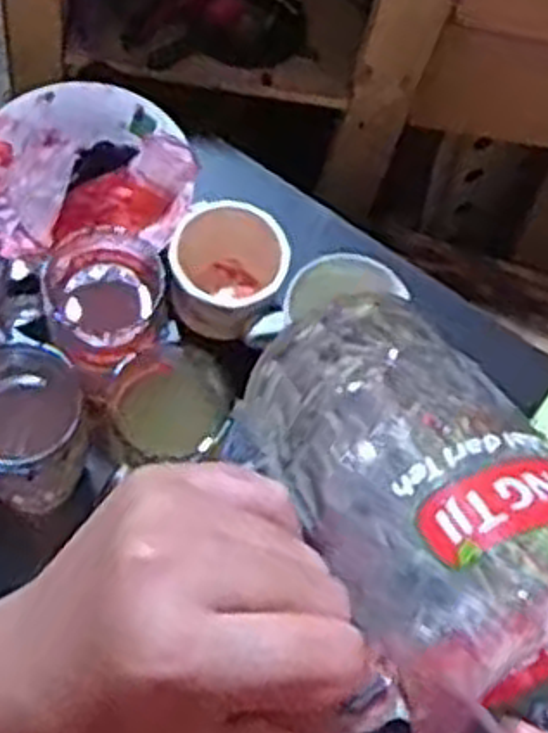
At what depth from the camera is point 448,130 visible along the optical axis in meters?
1.036

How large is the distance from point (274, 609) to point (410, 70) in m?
0.698

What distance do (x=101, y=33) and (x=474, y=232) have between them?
45.0 centimetres

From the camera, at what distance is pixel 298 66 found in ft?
3.035

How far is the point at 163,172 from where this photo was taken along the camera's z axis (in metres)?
0.782

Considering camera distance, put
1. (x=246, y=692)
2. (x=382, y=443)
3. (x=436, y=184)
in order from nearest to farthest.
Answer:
(x=246, y=692) < (x=382, y=443) < (x=436, y=184)

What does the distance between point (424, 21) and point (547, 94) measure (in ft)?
0.589

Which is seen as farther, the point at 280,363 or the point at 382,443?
the point at 280,363

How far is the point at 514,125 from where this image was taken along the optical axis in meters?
1.020

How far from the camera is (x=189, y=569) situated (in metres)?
0.277

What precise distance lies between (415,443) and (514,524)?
0.034 m

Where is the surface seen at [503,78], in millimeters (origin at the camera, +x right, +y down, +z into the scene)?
(195, -245, 970)

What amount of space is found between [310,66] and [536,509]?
2.312 ft

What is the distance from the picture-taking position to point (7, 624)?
12.74 inches

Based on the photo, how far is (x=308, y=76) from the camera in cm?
92.7

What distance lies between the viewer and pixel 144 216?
0.801 meters

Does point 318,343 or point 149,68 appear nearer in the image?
point 318,343

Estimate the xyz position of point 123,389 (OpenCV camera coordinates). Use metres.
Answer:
(-0.089, 0.014, 0.673)

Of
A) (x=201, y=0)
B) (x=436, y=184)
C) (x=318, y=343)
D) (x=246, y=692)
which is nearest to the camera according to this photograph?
(x=246, y=692)

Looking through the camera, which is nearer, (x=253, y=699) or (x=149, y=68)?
(x=253, y=699)

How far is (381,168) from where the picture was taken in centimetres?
101.0

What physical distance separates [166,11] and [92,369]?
0.369 meters

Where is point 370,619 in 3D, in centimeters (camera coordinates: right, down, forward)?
(2.4, 6.2, 28.9)
